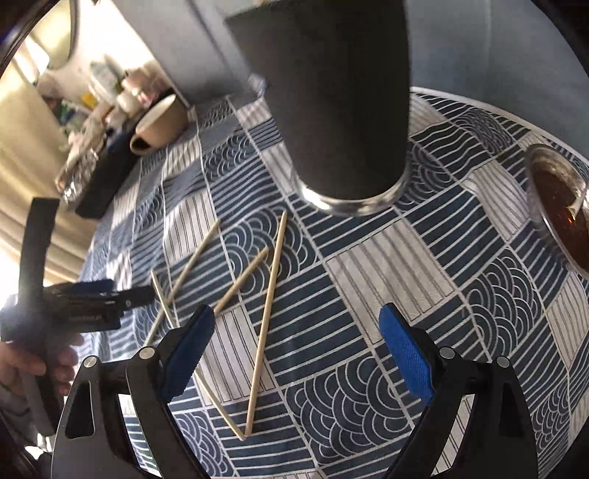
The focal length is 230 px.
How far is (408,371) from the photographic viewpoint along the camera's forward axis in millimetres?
73

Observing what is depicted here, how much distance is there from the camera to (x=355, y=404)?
4.78 inches

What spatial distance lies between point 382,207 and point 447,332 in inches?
4.37

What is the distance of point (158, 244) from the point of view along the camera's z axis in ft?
0.79

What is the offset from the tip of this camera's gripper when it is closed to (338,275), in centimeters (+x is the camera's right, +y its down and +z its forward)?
(3.2, -1.4, 3.5)

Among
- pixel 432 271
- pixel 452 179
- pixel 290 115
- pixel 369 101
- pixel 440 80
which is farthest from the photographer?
pixel 440 80

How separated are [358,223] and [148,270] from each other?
0.779ft

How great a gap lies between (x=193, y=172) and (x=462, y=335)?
0.34m

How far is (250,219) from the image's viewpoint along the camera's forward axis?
0.21 metres

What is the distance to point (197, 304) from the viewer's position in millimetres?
189

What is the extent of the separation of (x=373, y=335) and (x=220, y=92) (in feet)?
1.55

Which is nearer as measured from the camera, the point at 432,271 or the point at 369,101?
the point at 369,101

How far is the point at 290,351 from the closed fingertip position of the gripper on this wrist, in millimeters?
45

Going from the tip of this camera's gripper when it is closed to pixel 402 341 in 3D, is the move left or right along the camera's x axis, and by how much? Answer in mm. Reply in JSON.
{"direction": "right", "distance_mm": 45}

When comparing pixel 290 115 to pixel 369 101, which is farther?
pixel 290 115

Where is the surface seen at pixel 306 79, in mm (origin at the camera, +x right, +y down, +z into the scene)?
(6, -81, 89)

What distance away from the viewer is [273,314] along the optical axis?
167 mm

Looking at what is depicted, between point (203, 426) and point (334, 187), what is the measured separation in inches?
9.15

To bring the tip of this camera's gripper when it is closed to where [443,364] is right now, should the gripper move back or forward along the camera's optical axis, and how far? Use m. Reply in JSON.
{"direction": "back", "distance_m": 0.069}

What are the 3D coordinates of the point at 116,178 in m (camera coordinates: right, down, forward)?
(-0.363, -0.138, 0.341)

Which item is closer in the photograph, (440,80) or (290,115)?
(290,115)

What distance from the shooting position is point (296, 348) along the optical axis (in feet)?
0.49

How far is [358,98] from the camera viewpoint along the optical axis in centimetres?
9.5

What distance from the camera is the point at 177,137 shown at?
345mm

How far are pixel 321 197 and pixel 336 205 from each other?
0.01m

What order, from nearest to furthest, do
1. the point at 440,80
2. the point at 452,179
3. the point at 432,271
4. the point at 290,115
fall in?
the point at 290,115, the point at 432,271, the point at 452,179, the point at 440,80

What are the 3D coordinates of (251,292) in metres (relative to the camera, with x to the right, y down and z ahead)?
(-0.035, 0.038, 0.179)
